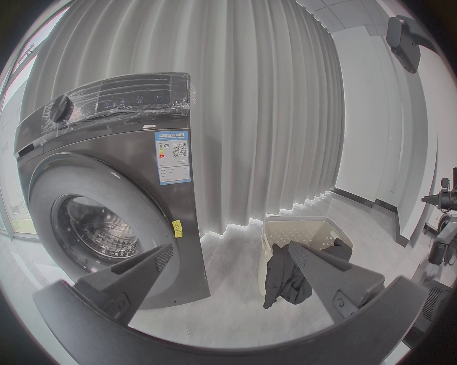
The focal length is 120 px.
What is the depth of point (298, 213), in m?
1.203
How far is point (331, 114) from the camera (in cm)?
112.5
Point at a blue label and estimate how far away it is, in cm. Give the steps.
Position in the image: (172, 156)
Edge pixels: (156, 158), (189, 157)
Apparent size = √((189 - 156)² + (158 - 157)²) = 33 px
Actual size ≈ 6.7 cm
Depth = focal length · actual size / apparent size = 120 · 6.7 / 33 = 24.4 cm
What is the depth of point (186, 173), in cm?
25.9
